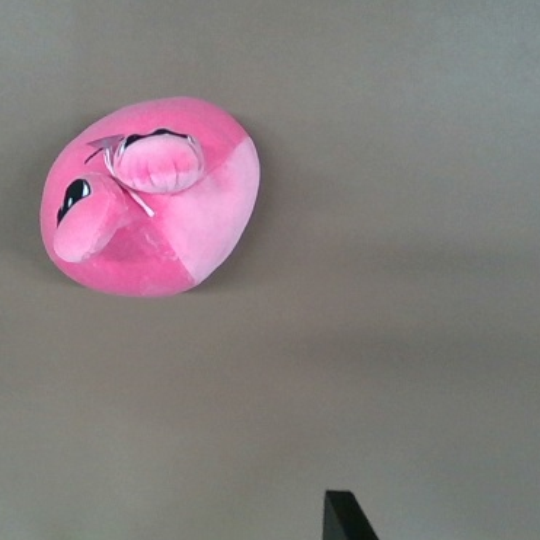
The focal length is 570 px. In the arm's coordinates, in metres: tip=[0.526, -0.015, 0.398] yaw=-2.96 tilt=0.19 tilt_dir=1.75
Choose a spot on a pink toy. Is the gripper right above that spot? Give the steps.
Pink toy: at (150, 194)
Going straight down, the gripper lands at: (183, 271)
Error right in the image: about -0.021 m
Error up in the image: about 0.060 m
Image right, in the arm's axes = (cos(yaw), sin(yaw)) = (cos(-2.96), sin(-2.96)) = (-0.984, -0.181)
Image up, in the arm's axes = (-sin(yaw), cos(yaw)) = (0.181, -0.984)
Move = error right * image right + error up * image up = -0.021 * (-0.984, -0.181) + 0.060 * (0.181, -0.984) = (0.032, -0.055) m
New position = tip + move = (0.526, -0.015) + (0.032, -0.055) = (0.558, -0.070) m
Length of the move = sqrt(0.032^2 + (-0.055)^2) = 0.064 m
Lined up (within 0.02 m)? 0.064 >= 0.02, so no
